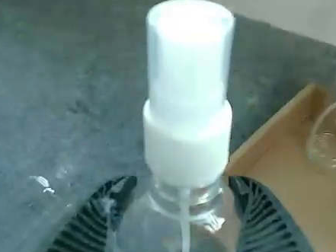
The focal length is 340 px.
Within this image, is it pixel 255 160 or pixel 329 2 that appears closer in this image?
pixel 255 160

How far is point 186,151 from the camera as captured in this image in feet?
0.279

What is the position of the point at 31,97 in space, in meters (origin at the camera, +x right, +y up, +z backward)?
(-0.132, 0.028, -0.344)

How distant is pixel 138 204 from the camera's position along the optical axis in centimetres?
10.8

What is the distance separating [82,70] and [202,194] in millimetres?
291

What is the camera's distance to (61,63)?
369mm

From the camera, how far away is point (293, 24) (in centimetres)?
37.0

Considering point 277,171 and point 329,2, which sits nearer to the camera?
point 277,171

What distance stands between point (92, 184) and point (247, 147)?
0.422ft

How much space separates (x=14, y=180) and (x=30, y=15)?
218mm

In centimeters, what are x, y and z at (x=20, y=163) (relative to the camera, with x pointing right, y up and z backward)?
(-12.4, -3.1, -30.3)

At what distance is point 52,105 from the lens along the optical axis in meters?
0.337

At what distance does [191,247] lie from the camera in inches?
4.12

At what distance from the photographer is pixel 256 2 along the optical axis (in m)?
0.377

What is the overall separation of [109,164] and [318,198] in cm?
17.1

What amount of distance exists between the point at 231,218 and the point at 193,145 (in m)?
0.036

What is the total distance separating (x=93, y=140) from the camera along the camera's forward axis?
311 millimetres

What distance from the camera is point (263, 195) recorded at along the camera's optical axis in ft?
0.346

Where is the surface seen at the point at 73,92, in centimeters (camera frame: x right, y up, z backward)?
(-9.2, 3.3, -34.5)

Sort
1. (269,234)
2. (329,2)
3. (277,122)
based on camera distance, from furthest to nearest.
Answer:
(329,2) > (277,122) > (269,234)

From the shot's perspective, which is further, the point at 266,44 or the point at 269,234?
the point at 266,44

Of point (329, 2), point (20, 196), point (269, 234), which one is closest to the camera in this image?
point (269, 234)
